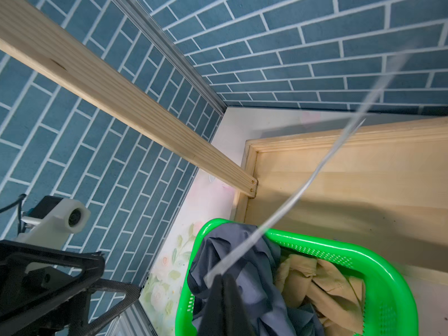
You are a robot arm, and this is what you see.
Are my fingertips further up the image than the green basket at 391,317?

Yes.

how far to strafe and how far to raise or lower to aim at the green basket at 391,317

Right 22.9 centimetres and down 18.5 centimetres.

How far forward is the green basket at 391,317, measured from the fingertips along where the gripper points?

About 8.5 centimetres.

